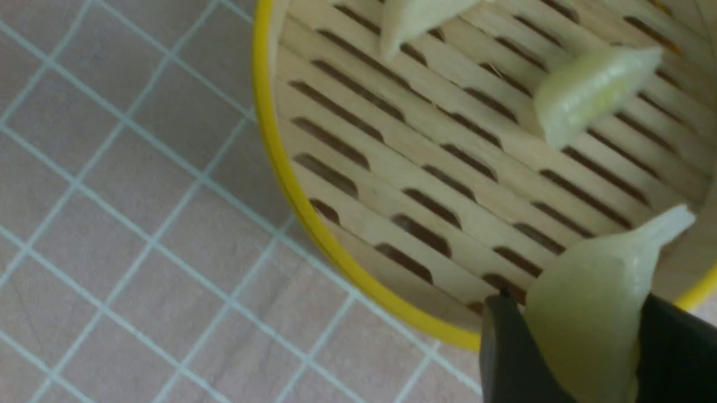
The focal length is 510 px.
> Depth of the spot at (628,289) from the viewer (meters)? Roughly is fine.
0.10
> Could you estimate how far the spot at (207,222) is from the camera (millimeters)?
258
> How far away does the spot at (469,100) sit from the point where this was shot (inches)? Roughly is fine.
9
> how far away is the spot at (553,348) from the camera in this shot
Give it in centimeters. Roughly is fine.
11
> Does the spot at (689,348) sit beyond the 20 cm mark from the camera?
No.
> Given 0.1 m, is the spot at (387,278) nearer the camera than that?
No.
